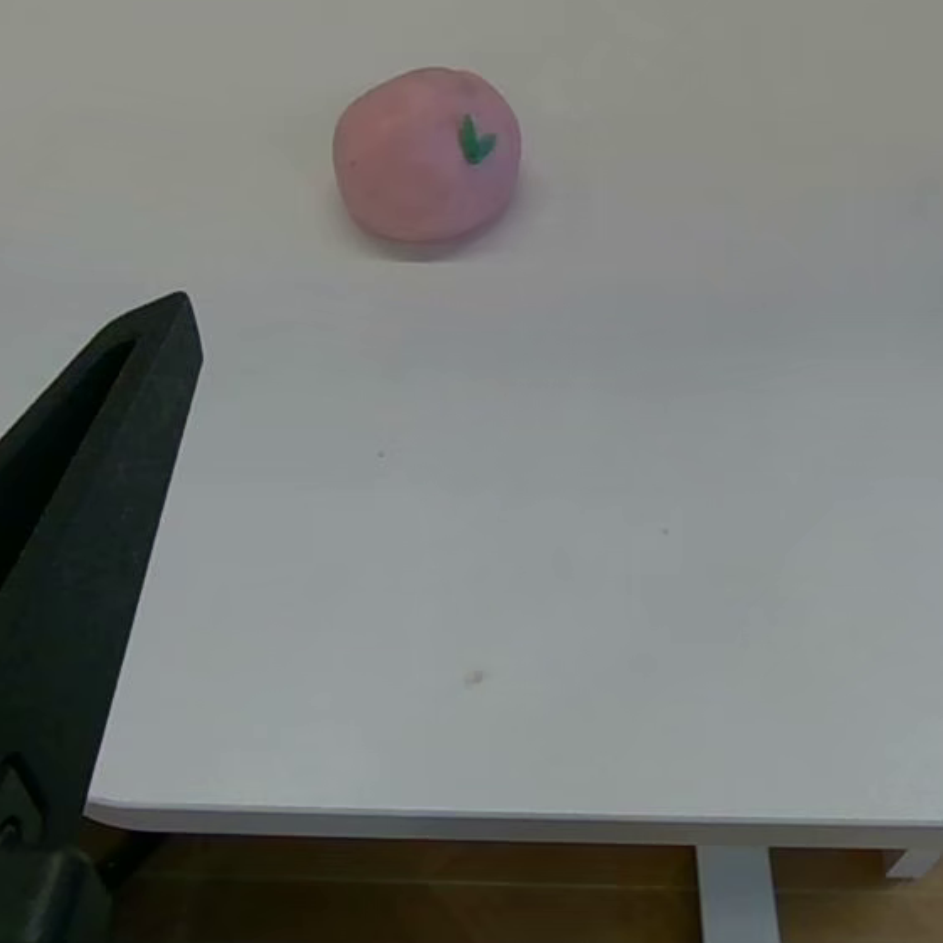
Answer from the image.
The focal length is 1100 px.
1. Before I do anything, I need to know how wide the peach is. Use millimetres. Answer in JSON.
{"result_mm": 63}
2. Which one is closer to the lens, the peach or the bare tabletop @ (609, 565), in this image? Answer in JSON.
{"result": "bare tabletop"}
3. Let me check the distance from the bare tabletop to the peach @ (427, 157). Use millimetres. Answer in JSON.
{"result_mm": 138}
